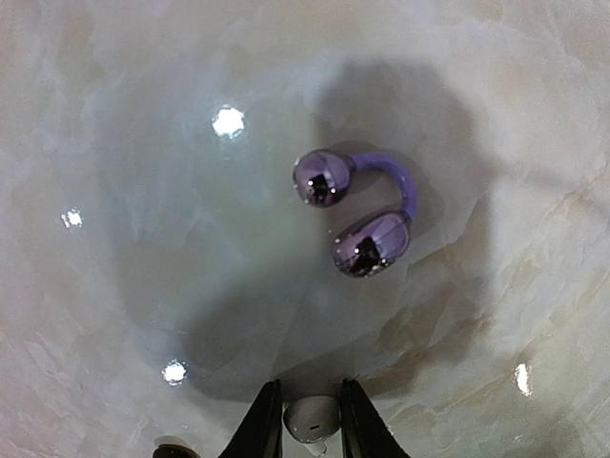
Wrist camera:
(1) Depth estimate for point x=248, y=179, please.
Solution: 7.7 cm
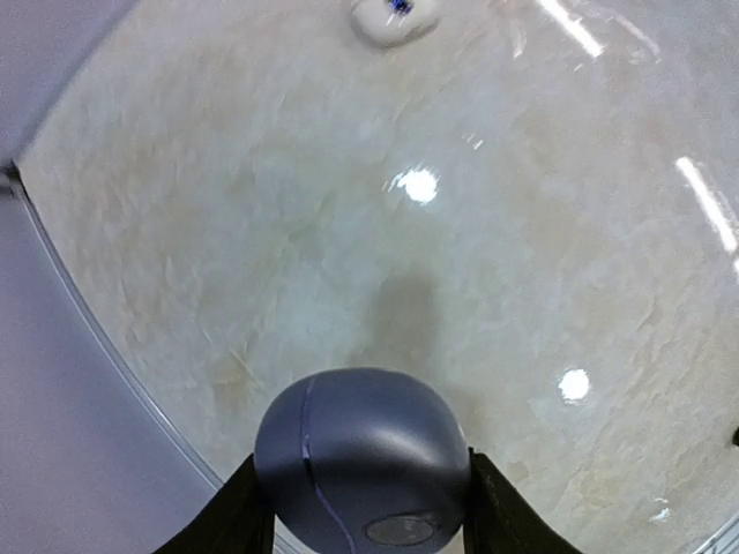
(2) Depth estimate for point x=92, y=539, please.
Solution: 17.3 cm
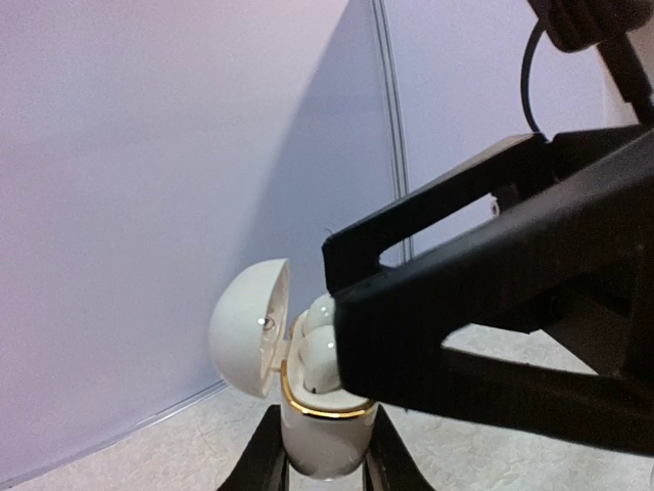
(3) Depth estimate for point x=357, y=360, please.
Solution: 4.7 cm
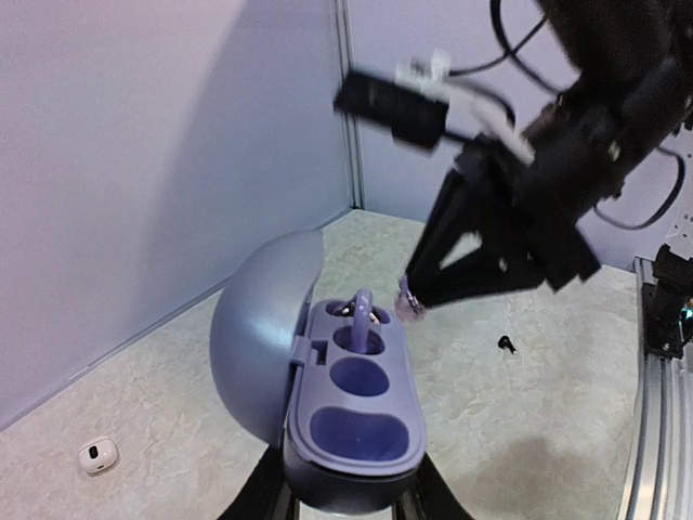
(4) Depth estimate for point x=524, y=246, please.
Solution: 16.7 cm
